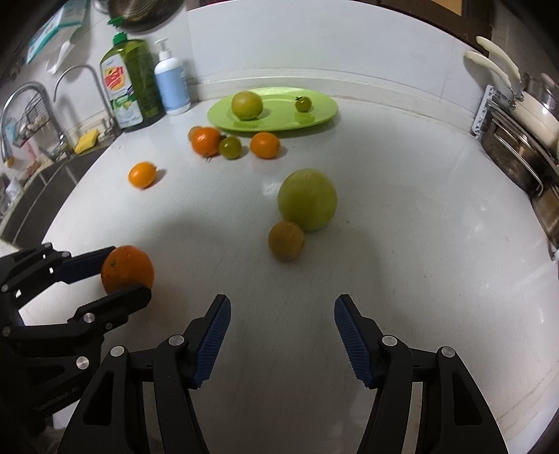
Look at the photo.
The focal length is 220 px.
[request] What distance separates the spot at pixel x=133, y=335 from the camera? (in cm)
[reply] 13.2 centimeters
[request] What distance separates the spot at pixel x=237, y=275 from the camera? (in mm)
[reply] 164 millimeters
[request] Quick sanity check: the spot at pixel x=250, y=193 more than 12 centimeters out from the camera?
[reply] yes
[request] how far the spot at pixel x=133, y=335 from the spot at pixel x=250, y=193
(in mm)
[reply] 173 millimeters
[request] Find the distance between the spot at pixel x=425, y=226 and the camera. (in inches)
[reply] 7.4 inches
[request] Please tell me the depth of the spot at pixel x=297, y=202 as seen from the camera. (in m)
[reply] 0.160 meters
